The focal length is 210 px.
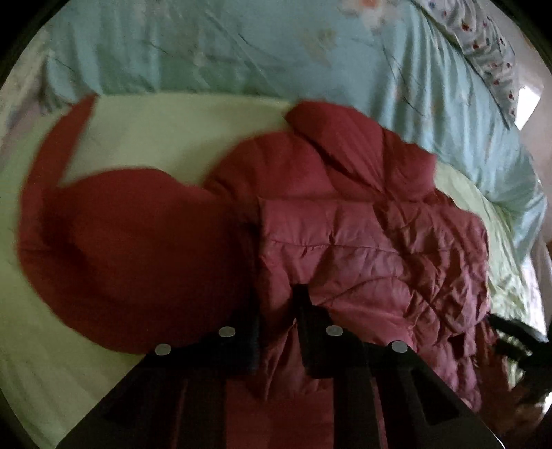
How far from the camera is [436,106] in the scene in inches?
10.99

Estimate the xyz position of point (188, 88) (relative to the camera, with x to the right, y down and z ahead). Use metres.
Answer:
(-0.139, -0.224, 0.266)

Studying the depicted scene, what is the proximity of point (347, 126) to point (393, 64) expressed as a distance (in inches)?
6.39

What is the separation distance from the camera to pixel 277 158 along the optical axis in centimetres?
20.9

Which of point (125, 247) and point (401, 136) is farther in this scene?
point (401, 136)

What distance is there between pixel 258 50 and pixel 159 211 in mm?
255

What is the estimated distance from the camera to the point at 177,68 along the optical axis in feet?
0.757

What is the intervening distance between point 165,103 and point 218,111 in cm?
9.1

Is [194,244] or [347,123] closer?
[194,244]

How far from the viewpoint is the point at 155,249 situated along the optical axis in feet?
0.445

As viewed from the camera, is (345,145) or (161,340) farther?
(345,145)

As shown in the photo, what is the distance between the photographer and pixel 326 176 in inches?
8.91

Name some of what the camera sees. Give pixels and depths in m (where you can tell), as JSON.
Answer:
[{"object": "pale green sheet", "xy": [155, 131], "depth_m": 0.231}, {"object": "light blue flowered quilt", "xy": [207, 52], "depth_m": 0.215}, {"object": "dark red quilted puffer jacket", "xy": [362, 242]}]

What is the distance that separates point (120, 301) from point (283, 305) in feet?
0.371

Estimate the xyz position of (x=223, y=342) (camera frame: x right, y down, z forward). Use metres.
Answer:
(-0.020, 0.041, 0.071)

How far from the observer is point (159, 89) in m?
0.259

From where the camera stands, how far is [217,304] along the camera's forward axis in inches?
5.24

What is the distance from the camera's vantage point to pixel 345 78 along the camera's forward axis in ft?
0.857
